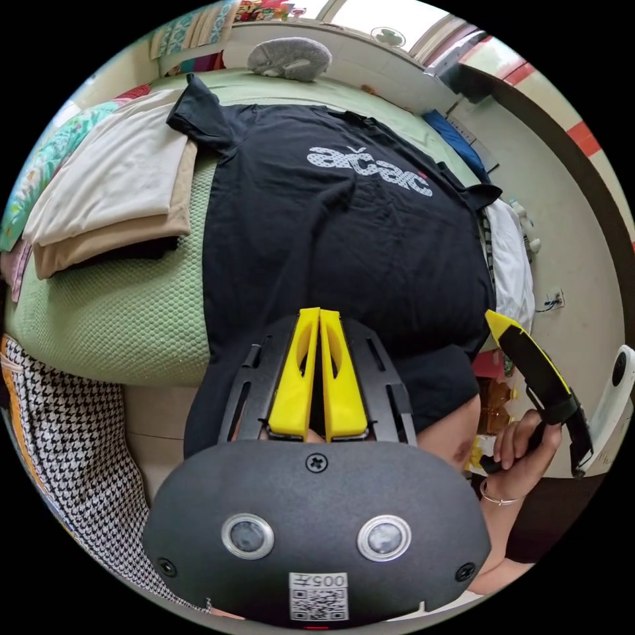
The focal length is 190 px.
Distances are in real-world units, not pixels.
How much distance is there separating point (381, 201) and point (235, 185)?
279 mm

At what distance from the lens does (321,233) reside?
10.58 inches

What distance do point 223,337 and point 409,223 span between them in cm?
39.6

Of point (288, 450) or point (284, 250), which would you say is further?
point (284, 250)

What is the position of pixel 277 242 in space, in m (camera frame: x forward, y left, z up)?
(0.246, 0.062, 0.111)

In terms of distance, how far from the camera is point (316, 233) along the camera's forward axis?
0.264 m

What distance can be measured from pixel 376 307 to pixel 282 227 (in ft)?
0.600

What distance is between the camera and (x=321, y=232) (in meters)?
0.268

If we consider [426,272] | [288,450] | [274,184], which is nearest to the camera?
[288,450]

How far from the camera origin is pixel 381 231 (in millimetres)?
301

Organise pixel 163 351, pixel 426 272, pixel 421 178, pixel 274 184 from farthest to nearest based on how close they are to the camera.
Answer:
pixel 421 178, pixel 426 272, pixel 274 184, pixel 163 351

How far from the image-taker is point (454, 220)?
15.06 inches

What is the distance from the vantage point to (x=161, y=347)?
7.57 inches

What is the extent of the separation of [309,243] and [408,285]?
174 millimetres

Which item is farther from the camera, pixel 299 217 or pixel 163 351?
pixel 299 217

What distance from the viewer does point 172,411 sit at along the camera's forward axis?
0.581 meters

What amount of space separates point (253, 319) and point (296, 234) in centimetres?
13.8

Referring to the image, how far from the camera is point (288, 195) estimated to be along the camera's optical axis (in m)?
0.265

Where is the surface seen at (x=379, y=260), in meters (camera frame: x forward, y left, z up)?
(0.283, -0.094, 0.096)

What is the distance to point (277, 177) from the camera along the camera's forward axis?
0.262m

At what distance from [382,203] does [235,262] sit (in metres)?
0.303

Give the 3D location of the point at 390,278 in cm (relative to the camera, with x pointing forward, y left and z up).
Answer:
(28.1, -11.1, 6.8)
